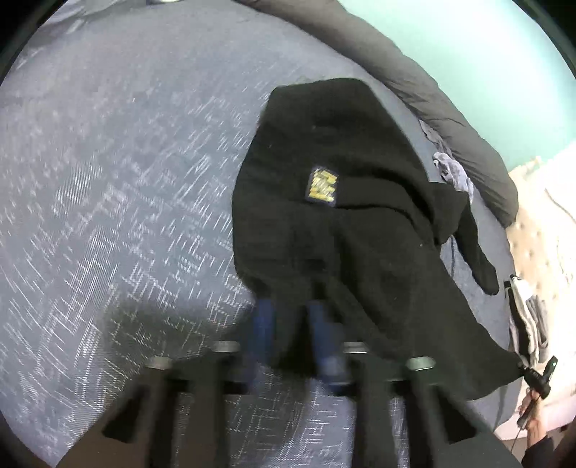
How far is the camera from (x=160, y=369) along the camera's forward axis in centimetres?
6.0

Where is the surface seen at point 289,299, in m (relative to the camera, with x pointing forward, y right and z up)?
(0.141, 0.001, -0.036)

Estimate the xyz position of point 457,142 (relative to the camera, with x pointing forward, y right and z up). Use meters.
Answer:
(0.701, 0.764, 0.458)

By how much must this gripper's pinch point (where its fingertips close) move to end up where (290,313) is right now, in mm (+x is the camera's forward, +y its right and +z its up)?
(4, 1, -8)

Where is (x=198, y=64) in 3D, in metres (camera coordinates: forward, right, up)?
(0.209, -0.122, 0.245)

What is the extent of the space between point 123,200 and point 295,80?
0.337 m

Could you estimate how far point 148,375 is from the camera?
2.23 inches

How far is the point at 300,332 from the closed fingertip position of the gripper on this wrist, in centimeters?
2.2

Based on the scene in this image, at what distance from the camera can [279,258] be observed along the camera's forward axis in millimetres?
156

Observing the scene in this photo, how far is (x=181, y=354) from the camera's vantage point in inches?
4.27

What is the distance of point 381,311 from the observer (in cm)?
15.4

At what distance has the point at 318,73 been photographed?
1.236 feet

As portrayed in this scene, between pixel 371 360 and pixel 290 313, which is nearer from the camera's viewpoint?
pixel 371 360

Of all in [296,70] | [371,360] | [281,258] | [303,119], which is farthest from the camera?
[296,70]

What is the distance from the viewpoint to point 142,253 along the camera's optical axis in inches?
4.63

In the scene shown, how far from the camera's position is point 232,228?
0.159 metres

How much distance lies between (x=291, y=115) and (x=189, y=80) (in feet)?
0.459

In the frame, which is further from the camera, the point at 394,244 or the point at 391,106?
the point at 391,106

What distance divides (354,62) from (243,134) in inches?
29.62

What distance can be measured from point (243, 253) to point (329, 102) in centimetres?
17.0

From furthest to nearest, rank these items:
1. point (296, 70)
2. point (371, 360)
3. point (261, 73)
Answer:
point (296, 70), point (261, 73), point (371, 360)

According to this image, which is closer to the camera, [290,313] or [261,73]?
[290,313]

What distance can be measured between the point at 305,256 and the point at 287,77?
0.323 meters

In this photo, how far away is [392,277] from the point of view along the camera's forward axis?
0.520ft

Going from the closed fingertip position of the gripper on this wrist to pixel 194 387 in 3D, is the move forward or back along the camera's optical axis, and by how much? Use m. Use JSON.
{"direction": "back", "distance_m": 0.076}

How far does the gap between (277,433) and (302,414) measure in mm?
25

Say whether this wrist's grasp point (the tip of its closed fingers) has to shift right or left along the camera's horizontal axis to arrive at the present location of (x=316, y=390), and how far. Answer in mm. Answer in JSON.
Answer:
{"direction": "right", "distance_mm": 21}
